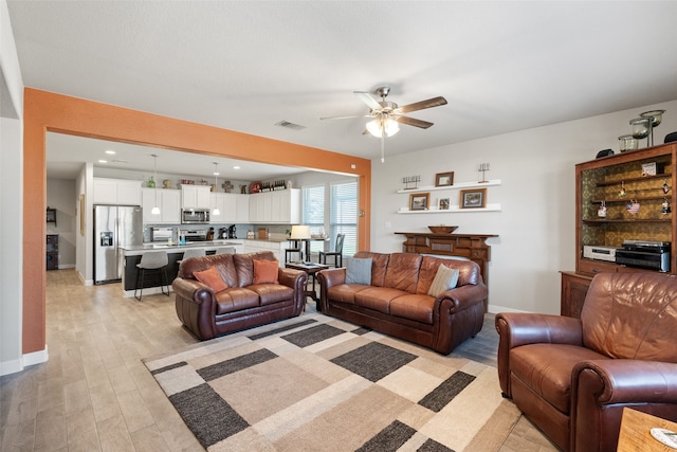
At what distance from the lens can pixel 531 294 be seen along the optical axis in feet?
14.6

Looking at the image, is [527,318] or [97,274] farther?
[97,274]

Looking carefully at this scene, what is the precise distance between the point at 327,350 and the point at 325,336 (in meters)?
0.43

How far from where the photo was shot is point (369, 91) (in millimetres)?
3129

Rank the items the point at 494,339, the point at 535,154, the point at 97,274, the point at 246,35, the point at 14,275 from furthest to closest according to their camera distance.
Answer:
the point at 97,274 → the point at 535,154 → the point at 494,339 → the point at 14,275 → the point at 246,35

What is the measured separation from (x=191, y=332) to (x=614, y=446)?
398 centimetres

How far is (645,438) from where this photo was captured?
124 centimetres

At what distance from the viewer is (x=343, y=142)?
5.13m

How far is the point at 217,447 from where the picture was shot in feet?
6.22

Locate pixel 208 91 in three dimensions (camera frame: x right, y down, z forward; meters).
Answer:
(-1.32, -1.37, 3.15)

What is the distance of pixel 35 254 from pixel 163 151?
3.18m

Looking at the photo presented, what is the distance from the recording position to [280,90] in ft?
10.3

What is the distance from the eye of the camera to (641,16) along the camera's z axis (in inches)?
78.9

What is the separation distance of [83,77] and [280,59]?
1.89 metres

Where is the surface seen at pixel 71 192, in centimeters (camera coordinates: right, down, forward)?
(-766, -97, 888)

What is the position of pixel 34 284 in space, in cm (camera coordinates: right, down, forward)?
(-293, 56, 299)

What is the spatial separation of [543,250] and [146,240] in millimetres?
8517

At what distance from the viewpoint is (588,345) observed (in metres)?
2.29

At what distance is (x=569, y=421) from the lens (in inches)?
68.9

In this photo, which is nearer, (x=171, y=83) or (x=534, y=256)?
(x=171, y=83)

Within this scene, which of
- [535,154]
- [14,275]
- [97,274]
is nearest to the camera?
[14,275]

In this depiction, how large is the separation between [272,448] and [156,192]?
7350 mm
